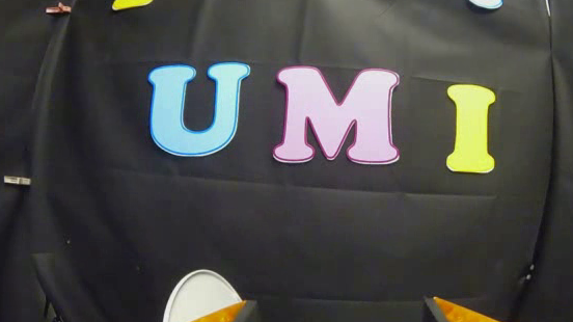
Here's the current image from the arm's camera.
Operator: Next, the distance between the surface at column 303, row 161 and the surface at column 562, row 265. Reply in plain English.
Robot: About 0.976 m.
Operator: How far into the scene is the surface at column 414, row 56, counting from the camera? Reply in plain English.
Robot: Roughly 0.975 m.
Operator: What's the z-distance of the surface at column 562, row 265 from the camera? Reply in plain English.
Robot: The surface at column 562, row 265 sits about 0.825 m away.
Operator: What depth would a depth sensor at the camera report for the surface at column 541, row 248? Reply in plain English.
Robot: The surface at column 541, row 248 sits about 0.933 m away.
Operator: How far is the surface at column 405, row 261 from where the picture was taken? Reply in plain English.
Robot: It's 0.938 m away.
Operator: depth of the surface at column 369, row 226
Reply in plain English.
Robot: Looks like 0.950 m.
